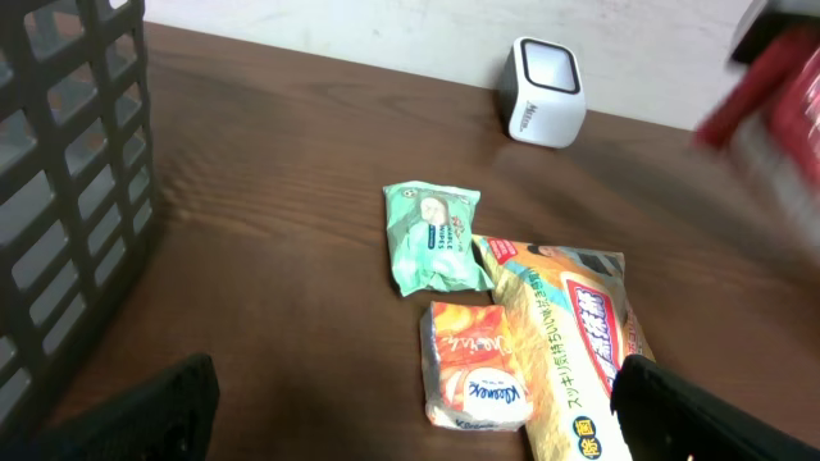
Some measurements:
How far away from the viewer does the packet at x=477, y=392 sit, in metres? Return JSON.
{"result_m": 0.226}
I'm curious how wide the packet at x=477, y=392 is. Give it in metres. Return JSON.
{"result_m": 0.055}
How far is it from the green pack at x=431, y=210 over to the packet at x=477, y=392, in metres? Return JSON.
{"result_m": 0.140}
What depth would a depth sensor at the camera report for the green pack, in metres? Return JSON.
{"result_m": 0.318}
